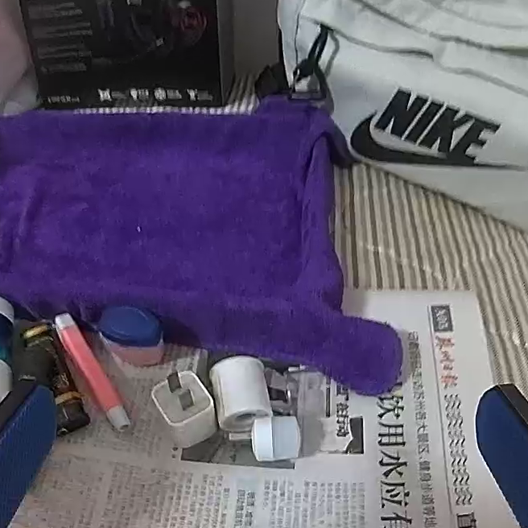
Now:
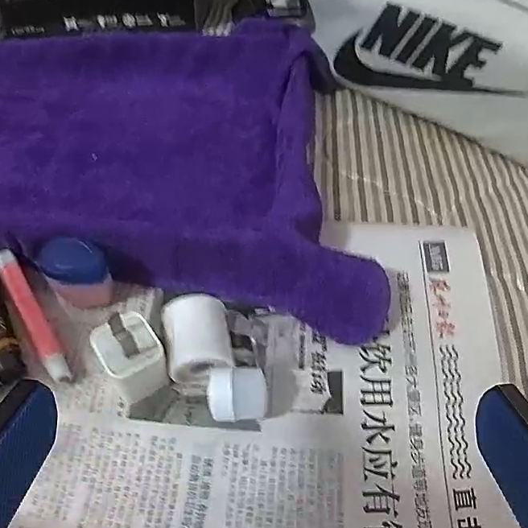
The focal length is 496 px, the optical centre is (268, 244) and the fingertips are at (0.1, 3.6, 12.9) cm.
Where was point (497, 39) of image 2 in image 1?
[495, 121]
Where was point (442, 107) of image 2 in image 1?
[448, 180]
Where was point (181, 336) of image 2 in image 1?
[228, 391]
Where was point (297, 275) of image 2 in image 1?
[323, 338]
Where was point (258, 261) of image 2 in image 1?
[290, 327]
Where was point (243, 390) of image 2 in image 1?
[281, 435]
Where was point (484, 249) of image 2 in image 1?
[485, 309]
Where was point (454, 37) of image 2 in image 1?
[457, 119]
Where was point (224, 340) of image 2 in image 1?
[264, 394]
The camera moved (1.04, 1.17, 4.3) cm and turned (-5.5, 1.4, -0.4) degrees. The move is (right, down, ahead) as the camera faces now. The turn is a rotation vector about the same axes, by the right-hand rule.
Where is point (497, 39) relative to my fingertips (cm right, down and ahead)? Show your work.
In image 1: (495, 121)
Lens distortion: too large to triangulate
Depth ~ 26.7 cm
Right of the camera ~ 14.3 cm
Down from the camera ~ -12.8 cm
From the fingertips = (right, down, depth) - fingertips = (14.3, -12.8, 26.7) - (0.1, 3.6, 12.9) = (14.2, -16.4, 13.8) cm
Would closing now pinch that exact spot? no
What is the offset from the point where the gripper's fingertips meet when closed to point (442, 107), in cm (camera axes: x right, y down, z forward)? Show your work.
In image 1: (448, 180)
Lens distortion: too large to triangulate
Depth ~ 32.4 cm
Right of the camera ~ 12.3 cm
Down from the camera ~ -9.6 cm
From the fingertips = (right, down, depth) - fingertips = (12.3, -9.6, 32.4) - (0.1, 3.6, 12.9) = (12.2, -13.2, 19.5) cm
Would closing now pinch that exact spot? no
